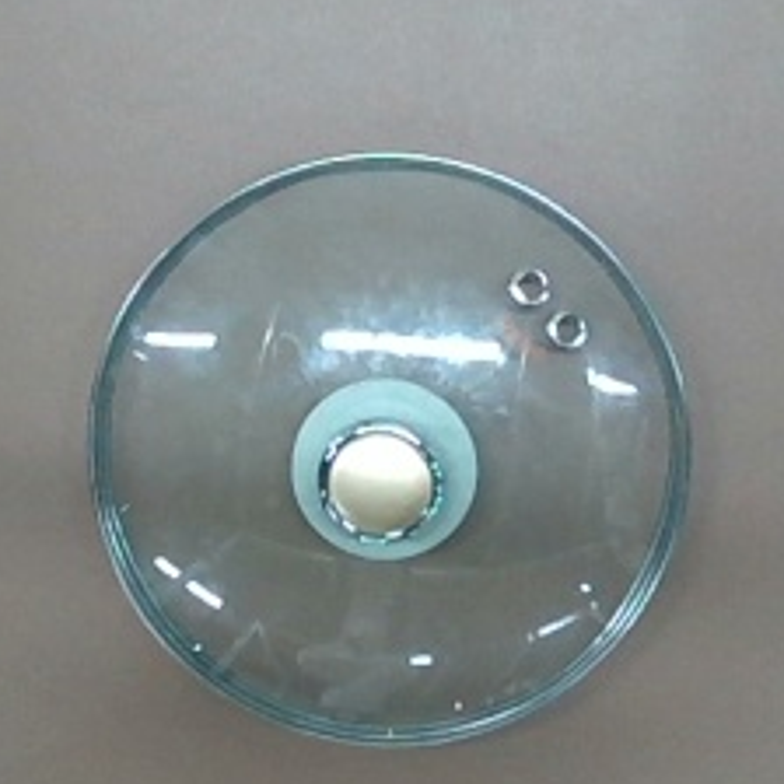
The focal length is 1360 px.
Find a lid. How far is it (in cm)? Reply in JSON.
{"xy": [393, 449], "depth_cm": 53.9}
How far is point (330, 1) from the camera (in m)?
0.518
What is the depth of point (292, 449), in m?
0.551
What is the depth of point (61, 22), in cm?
52.6
